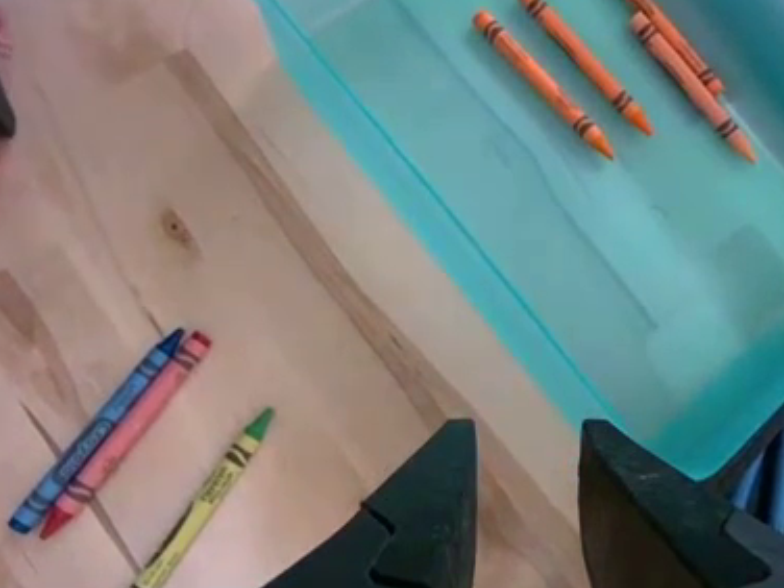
Input: Printed on a clear overhead transparency and flipped over, which side of the blue crayon located at (28, 516) would the yellow-green crayon located at (226, 472) show up on, left or right?
Output: left
Input: To extend this photo's scene beyond the blue crayon located at (28, 516), continuing away from the gripper, should I add canvas on the left or right edge?
Output: left
